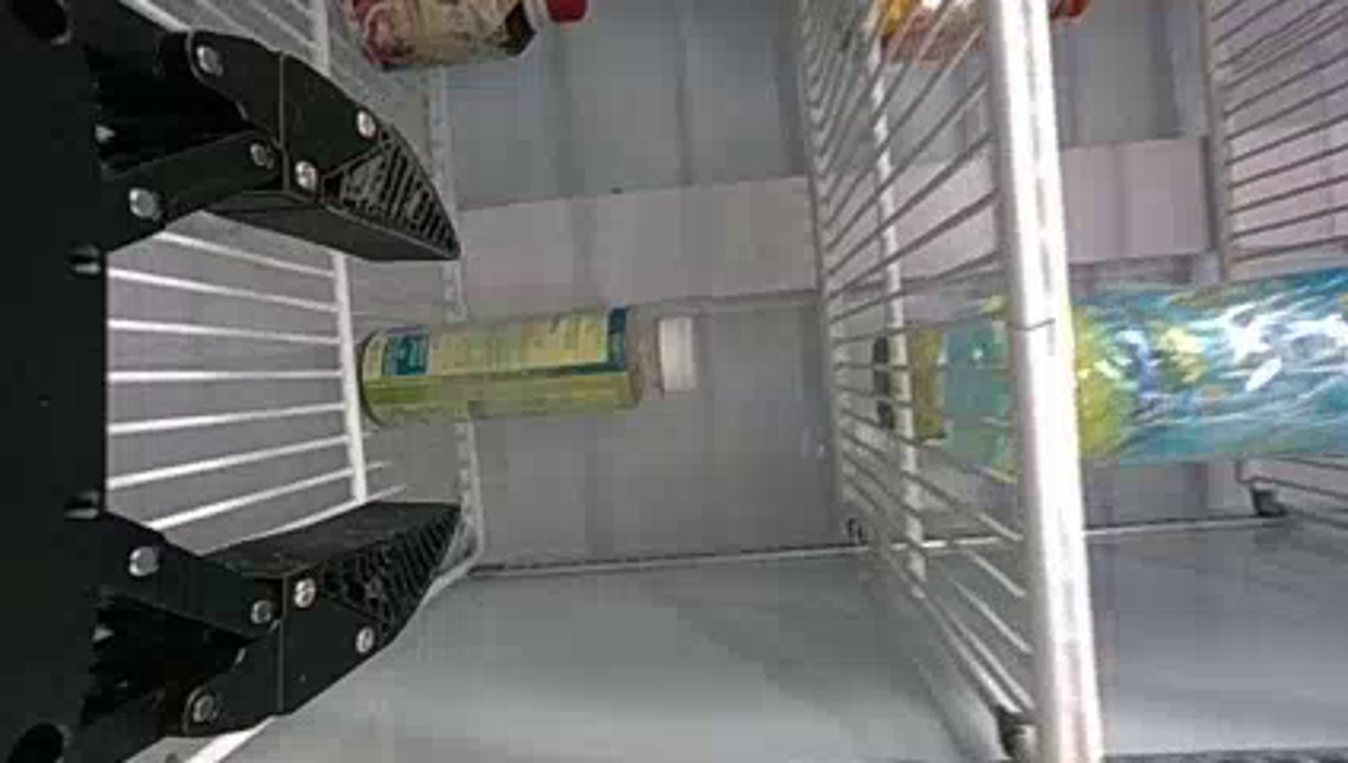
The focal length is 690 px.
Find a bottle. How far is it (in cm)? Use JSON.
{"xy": [602, 357], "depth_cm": 35.4}
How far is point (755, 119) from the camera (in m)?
0.526
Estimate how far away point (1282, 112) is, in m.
0.431
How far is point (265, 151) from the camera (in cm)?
12.2
